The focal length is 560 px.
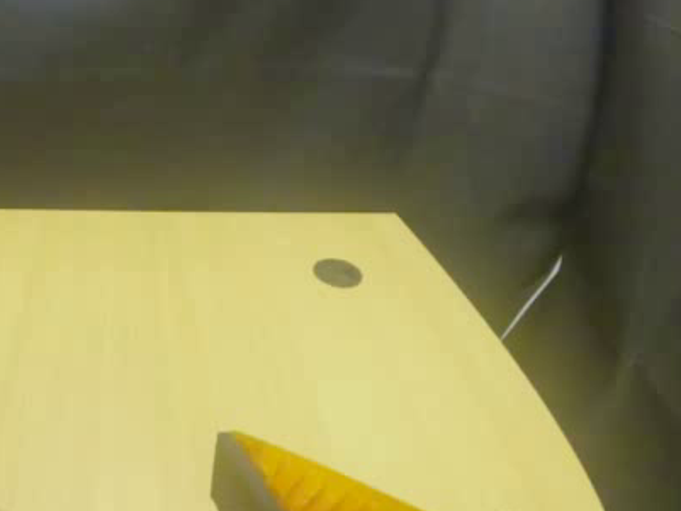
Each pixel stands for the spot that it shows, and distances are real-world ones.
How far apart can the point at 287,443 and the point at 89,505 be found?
150 millimetres

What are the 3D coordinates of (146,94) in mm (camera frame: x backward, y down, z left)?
(-580, -214, 214)

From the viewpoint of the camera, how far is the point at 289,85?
2.036 ft

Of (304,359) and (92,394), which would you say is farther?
(304,359)

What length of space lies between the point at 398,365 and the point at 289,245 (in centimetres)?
22.7

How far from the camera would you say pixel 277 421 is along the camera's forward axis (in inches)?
15.91

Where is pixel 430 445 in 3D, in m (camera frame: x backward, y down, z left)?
(-0.416, 0.166, -0.087)

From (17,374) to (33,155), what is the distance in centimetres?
36.4

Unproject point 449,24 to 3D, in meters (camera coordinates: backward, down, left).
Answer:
(-0.611, -0.297, -0.160)

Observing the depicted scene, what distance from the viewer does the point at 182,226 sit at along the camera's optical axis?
0.631m

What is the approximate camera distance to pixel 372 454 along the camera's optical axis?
397 millimetres

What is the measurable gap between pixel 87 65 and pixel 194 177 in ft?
0.677

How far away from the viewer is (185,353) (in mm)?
444

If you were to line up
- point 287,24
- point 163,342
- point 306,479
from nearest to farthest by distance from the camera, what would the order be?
point 306,479 < point 163,342 < point 287,24

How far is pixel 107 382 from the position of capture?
1.283 feet

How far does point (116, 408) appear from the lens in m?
0.370

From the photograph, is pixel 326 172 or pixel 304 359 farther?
pixel 326 172

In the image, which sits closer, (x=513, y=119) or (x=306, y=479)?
(x=306, y=479)

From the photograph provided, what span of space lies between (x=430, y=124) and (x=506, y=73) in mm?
128

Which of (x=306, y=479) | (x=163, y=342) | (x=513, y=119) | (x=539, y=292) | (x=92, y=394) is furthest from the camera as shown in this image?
(x=539, y=292)

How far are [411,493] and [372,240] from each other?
386 millimetres

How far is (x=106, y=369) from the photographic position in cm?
40.2

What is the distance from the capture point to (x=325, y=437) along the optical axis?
0.401 metres
